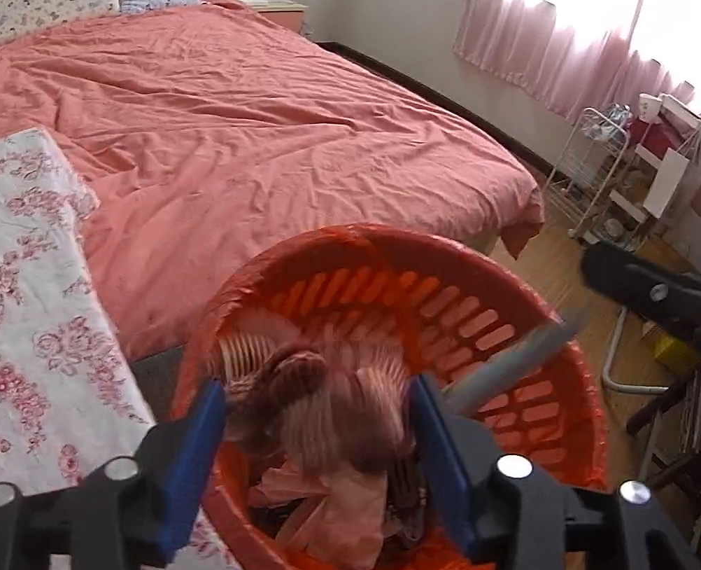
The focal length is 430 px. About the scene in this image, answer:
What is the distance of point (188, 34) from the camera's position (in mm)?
1331

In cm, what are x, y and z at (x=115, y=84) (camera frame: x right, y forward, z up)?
(-64.9, 97.9, 56.6)

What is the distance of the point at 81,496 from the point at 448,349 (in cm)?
34.4

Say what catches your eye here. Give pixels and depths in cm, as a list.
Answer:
- bed (224, 134): 85.9 cm
- orange basket (567, 386): 28.1 cm

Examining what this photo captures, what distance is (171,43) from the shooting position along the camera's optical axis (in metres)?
1.246

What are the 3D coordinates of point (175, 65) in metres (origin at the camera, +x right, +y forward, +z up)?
(-0.519, 1.108, 0.670)

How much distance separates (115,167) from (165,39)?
0.894 metres

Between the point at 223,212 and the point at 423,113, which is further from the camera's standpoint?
the point at 423,113

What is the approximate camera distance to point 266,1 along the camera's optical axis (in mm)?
1915

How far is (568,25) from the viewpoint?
1690 millimetres

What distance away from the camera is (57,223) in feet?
0.819

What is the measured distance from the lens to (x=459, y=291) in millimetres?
344

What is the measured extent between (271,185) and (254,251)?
0.161 meters

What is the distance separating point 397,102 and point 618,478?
1.280 metres

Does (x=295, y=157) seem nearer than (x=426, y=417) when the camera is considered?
No

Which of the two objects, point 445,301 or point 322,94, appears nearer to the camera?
point 445,301

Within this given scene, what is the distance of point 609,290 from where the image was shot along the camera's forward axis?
0.439ft

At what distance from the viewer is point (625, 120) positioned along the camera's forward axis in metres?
1.476
